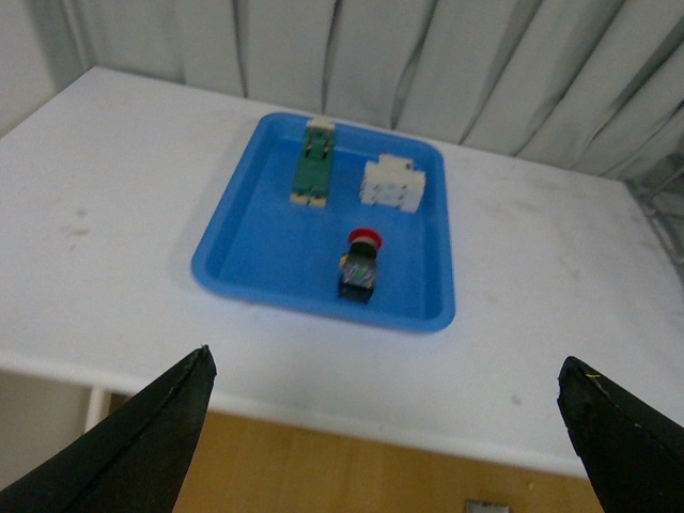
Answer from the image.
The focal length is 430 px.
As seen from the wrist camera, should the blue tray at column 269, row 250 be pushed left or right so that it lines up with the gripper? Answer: right
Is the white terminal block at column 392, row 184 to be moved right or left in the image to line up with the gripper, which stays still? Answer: left
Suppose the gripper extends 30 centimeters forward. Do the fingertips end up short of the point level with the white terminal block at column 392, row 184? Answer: yep
